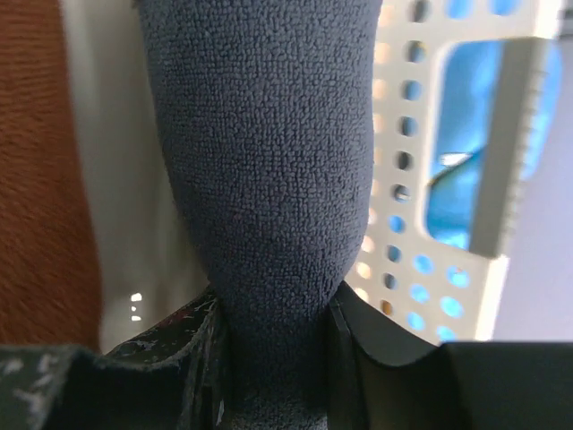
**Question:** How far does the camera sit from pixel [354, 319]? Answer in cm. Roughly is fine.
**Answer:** The z-distance from the camera to pixel [354, 319] is 9 cm.

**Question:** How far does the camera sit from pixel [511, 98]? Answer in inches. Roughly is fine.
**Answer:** The estimated depth of pixel [511, 98] from the camera is 5 in.

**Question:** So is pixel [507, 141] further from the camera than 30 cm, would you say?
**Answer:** no

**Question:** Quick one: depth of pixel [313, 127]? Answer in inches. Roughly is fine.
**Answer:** From the lens, pixel [313, 127] is about 3 in away.

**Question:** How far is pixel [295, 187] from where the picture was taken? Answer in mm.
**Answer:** The distance from the camera to pixel [295, 187] is 90 mm.

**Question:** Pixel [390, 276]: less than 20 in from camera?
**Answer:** yes

